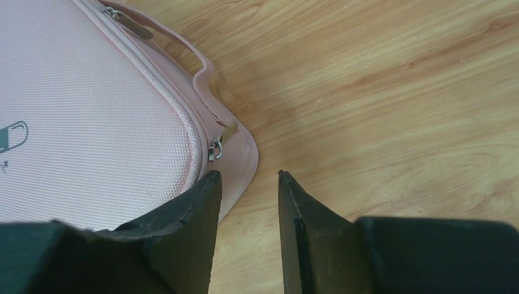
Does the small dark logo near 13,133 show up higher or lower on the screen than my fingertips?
The small dark logo near 13,133 is higher in the image.
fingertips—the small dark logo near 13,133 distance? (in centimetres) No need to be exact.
Around 16 cm to the small dark logo near 13,133.
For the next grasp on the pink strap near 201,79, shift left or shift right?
That's left.
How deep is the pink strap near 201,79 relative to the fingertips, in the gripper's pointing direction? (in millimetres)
It's 68 mm.
